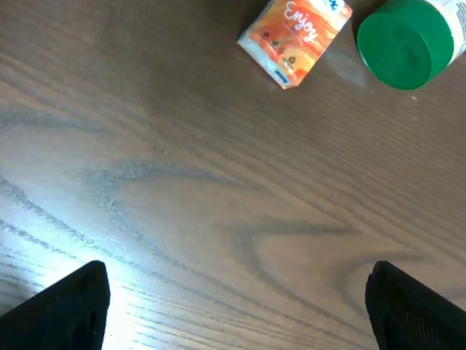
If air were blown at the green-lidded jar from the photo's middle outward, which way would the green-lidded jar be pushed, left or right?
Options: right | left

right

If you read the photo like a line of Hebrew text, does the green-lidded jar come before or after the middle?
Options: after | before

before

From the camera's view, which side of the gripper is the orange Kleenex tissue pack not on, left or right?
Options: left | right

left

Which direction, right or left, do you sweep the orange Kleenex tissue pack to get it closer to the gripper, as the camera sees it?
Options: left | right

left

